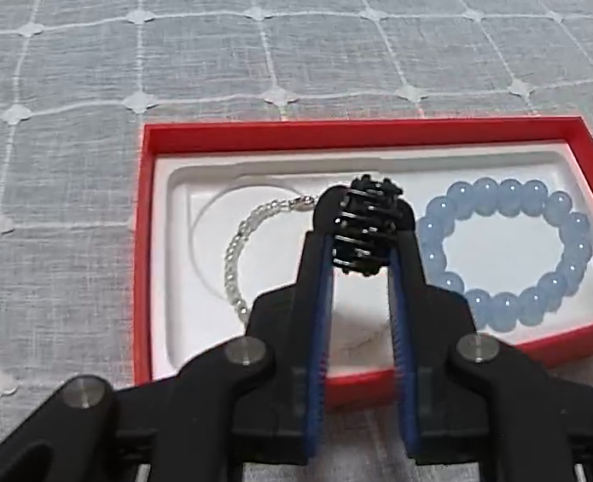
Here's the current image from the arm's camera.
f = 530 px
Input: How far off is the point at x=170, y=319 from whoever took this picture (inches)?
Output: approximately 6.3 in
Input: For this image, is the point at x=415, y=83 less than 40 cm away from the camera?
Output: yep
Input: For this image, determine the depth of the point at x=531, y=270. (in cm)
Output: approximately 17.8 cm
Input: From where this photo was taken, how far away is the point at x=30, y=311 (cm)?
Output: approximately 19.6 cm
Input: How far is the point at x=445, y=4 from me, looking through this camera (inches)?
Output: approximately 12.5 in
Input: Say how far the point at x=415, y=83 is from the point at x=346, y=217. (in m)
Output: approximately 0.184 m
